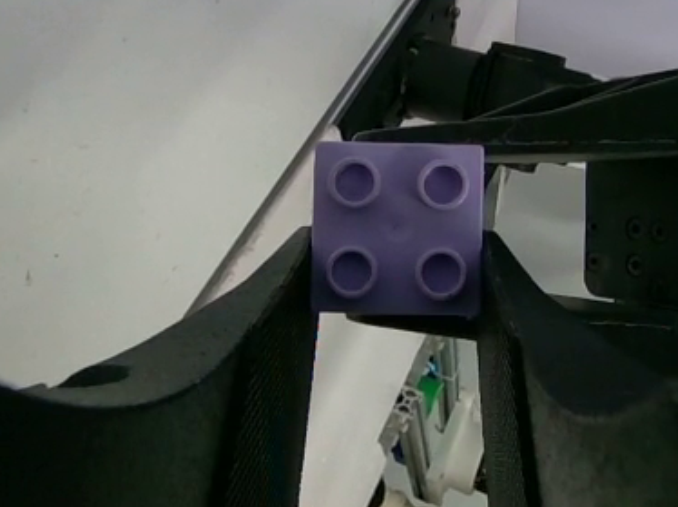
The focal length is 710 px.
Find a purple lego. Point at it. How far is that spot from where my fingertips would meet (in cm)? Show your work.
Where the fingertips would meet: pixel (398, 239), depth ≈ 14.9 cm
Purple lego: pixel (396, 205), depth ≈ 13.1 cm
Forward = object depth − fingertip depth = 13.1 − 14.9 = -1.8 cm
Right of the fingertips ≈ 0.0 cm
Down from the fingertips ≈ -0.8 cm
Distance = √(forward² + right² + down²) = √((-1.8)² + 0.0² + (-0.8)²) = 2.0 cm
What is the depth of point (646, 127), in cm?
14.7
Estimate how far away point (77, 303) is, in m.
0.300
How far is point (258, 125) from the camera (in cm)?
39.8
